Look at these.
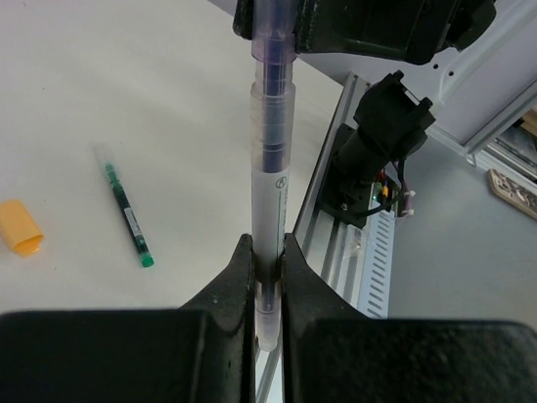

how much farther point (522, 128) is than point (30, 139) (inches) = 26.2
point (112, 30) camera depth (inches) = 20.3
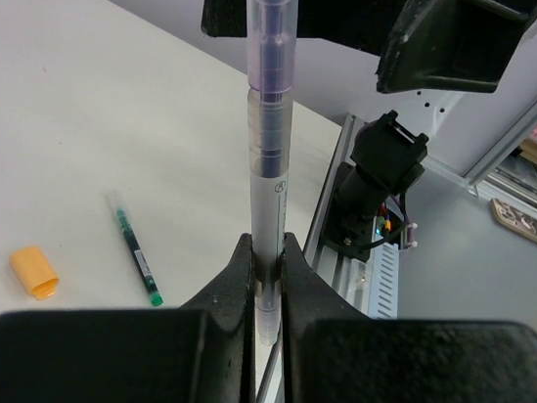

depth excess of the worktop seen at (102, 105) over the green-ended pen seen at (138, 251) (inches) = 5.6
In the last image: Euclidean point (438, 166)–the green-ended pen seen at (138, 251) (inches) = 25.5
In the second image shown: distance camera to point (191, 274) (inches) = 15.3
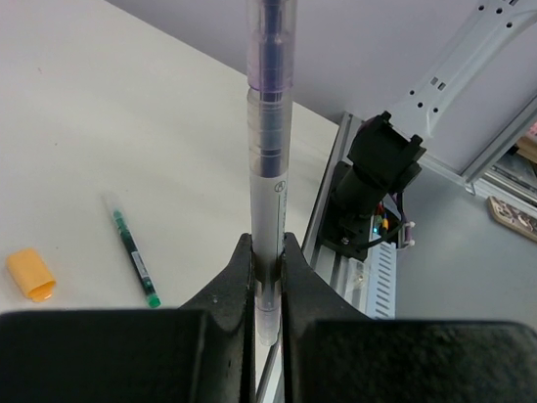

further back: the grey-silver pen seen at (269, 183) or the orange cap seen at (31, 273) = orange cap
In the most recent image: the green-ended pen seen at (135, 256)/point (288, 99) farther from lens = green-ended pen seen at (135, 256)
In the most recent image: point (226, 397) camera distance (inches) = 2.1
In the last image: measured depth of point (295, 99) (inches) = 32.3
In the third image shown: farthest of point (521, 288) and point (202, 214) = point (521, 288)
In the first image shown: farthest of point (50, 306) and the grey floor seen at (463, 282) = grey floor seen at (463, 282)
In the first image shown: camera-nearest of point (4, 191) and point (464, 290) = point (4, 191)
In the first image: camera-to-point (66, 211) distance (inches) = 13.2
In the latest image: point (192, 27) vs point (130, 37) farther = point (192, 27)
